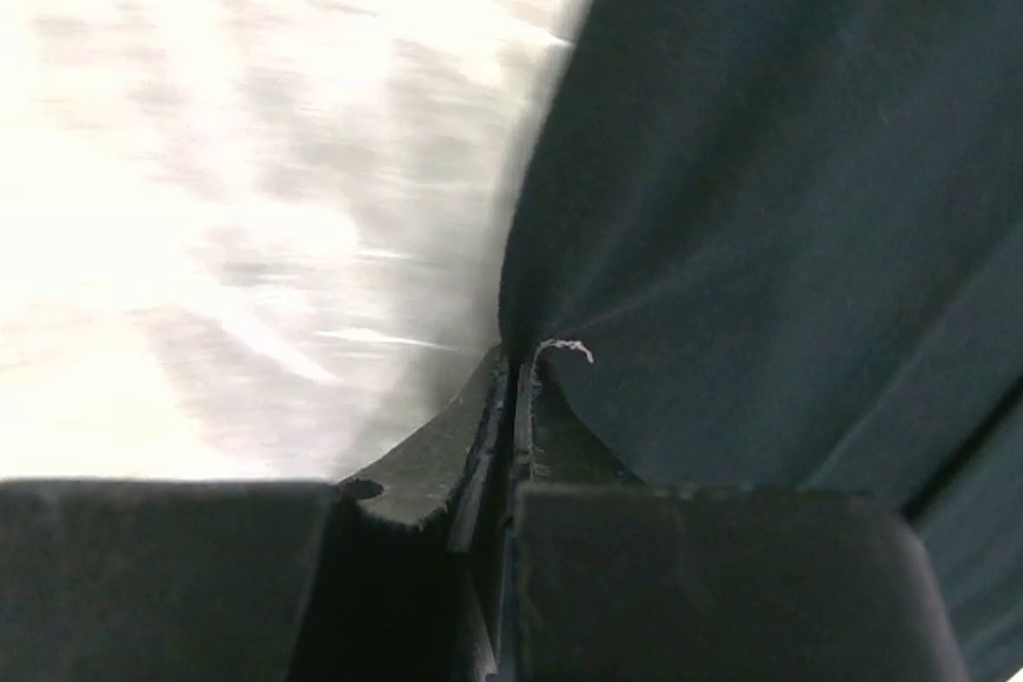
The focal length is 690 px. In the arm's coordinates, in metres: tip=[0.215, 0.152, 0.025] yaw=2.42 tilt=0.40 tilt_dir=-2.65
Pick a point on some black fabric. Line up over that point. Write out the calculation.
Black fabric: pixel (799, 212)
Going straight down, the gripper lands at: (510, 326)
Offset right in the picture ≈ 0.068 m
Offset up in the picture ≈ 0.025 m
Picture right, in the arm's axes = (cos(yaw), sin(yaw)) = (cos(2.42), sin(2.42)) = (-0.751, 0.661)
Picture up, in the arm's axes = (-sin(yaw), cos(yaw)) = (-0.661, -0.751)
Move = offset right · picture right + offset up · picture up = 0.068 · (-0.751, 0.661) + 0.025 · (-0.661, -0.751) = (-0.068, 0.026) m
New position = tip + move = (0.215, 0.152) + (-0.068, 0.026) = (0.147, 0.178) m
Length of the move = √((-0.068)² + 0.026²) = 0.073 m
Lined up already (within 0.02 m)? 0.073 ≥ 0.02, so no
